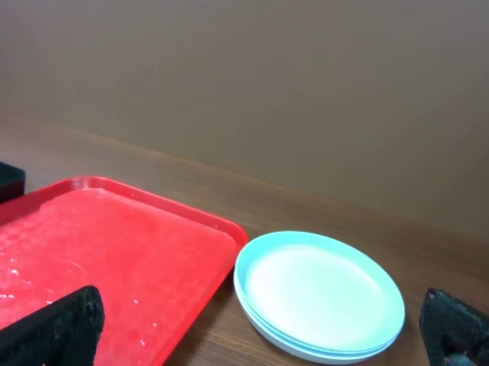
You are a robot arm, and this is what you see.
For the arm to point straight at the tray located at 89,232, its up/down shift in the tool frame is 149mm down.
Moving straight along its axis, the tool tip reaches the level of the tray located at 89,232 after 262mm.
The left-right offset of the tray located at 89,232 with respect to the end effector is 210mm left.
